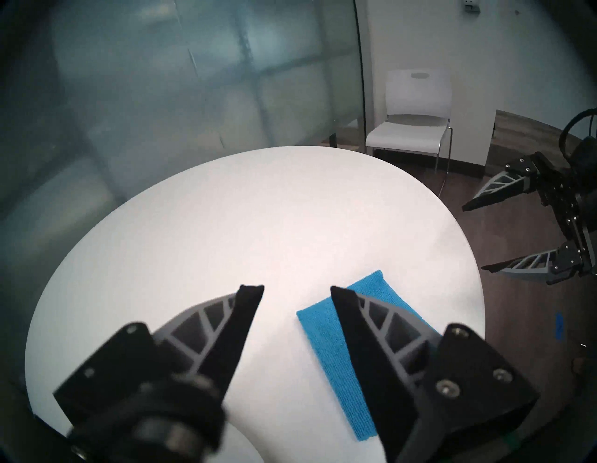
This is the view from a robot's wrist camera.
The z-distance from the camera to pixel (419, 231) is 0.343 meters.
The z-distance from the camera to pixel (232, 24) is 0.794 meters.
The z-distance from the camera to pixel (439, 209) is 0.370 meters.
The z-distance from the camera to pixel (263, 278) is 0.331 meters.
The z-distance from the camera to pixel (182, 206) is 0.553 meters.
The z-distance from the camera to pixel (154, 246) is 0.446 meters.
